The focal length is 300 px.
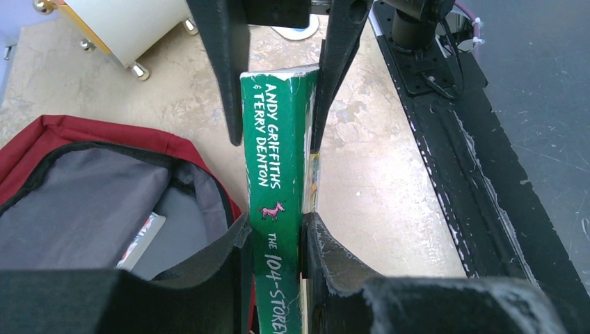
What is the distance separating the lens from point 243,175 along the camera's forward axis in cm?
43.4

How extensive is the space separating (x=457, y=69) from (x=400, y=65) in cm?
8.3

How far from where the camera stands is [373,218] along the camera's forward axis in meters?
0.39

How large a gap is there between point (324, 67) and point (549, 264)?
363 mm

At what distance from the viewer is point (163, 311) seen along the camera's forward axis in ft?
0.15

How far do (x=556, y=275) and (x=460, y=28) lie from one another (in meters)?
0.36

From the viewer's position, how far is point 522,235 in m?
0.35

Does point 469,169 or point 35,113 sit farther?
point 35,113

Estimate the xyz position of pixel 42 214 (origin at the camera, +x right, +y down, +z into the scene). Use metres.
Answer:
(-0.319, 0.056, 0.368)

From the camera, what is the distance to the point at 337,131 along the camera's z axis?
1.445ft

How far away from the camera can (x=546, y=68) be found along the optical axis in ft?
1.38

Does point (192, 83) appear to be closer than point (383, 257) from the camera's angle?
No

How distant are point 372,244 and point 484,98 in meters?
0.26

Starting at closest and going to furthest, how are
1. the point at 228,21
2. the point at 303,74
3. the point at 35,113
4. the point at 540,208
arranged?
the point at 303,74 < the point at 228,21 < the point at 540,208 < the point at 35,113

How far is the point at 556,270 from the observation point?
0.33m

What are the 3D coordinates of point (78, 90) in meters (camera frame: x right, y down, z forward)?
(-0.408, -0.148, 0.547)

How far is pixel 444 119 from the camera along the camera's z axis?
0.42 meters

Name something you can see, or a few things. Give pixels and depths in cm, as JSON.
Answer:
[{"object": "white rounded box", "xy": [124, 24], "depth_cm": 42.3}, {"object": "flat printed booklet", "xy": [142, 239], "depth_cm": 38.6}]
